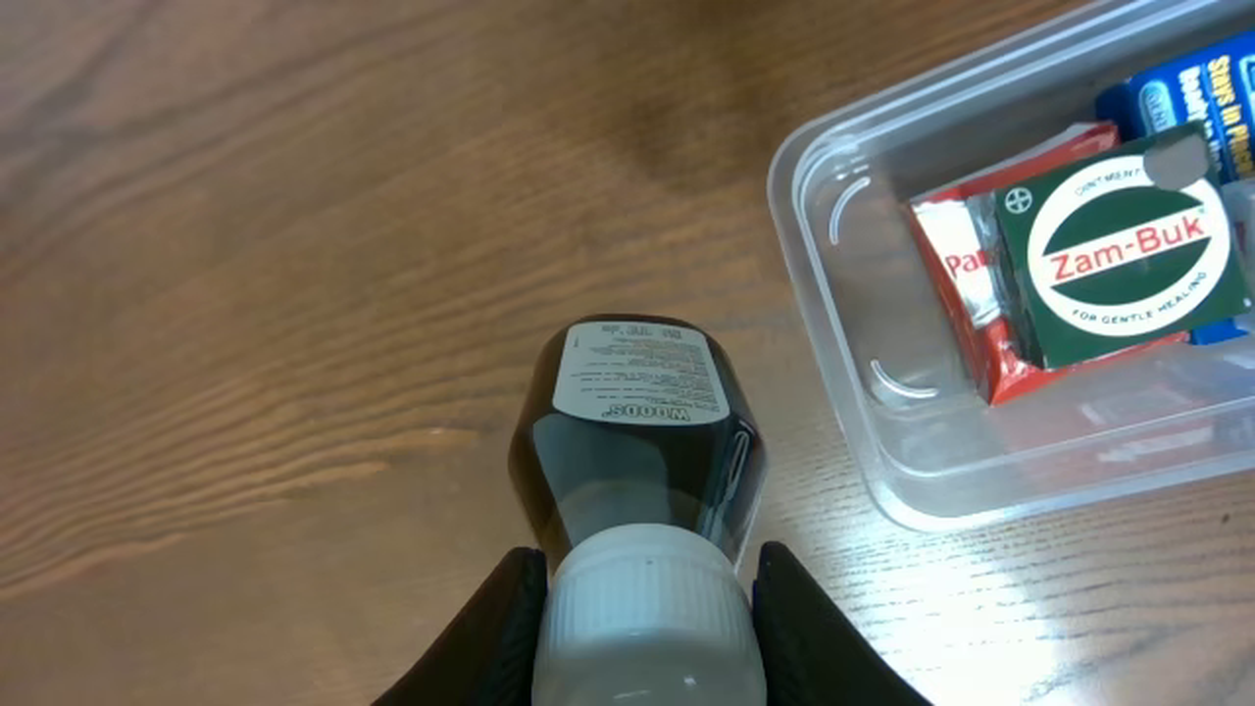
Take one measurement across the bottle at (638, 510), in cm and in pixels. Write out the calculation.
Actual size ≈ 4.4 cm
Edges: (526, 510), (753, 510)
Apparent size = 753 − 526 = 227 px
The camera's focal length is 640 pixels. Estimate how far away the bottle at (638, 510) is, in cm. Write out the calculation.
Distance = focal length × actual size ÷ apparent size = 640 × 4.4 ÷ 227 = 12.4 cm
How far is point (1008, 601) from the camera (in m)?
0.287
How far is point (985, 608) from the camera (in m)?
0.290
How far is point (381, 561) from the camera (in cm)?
36.8
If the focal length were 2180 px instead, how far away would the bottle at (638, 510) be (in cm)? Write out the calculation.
Distance = focal length × actual size ÷ apparent size = 2180 × 4.4 ÷ 227 = 42.3 cm
